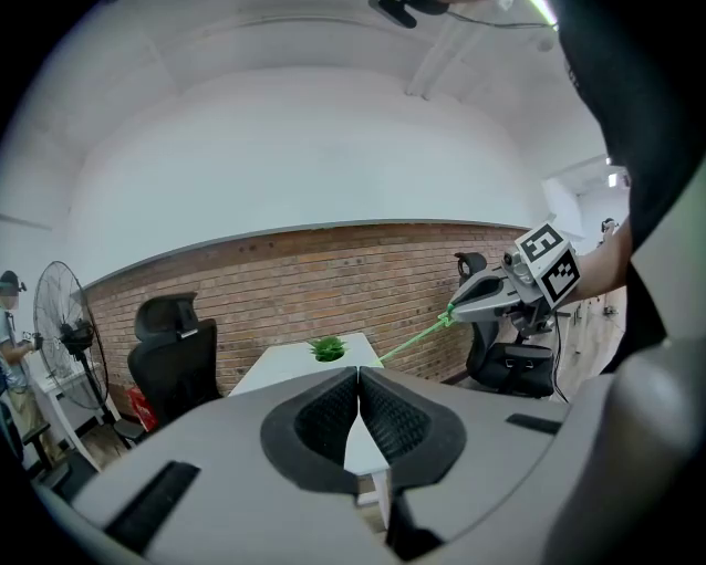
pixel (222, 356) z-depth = 901 millimetres.
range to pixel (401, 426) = 66 millimetres.
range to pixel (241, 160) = 785 millimetres.
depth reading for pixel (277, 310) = 981 millimetres.
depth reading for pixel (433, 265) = 1205 millimetres.
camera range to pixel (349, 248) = 1072 millimetres.
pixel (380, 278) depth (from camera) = 1118 millimetres.
